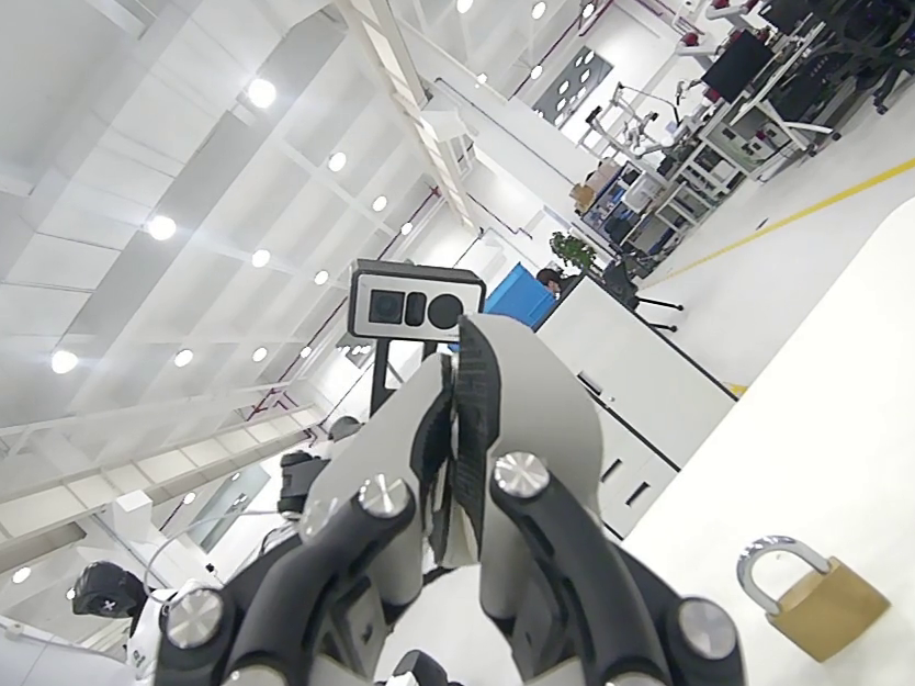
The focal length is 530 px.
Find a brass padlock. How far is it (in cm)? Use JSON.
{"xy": [828, 608], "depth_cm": 23.2}
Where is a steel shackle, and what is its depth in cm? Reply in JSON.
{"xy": [765, 544], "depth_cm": 24.3}
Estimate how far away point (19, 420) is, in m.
4.506
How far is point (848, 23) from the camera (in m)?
3.373
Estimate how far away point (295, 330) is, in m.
7.104
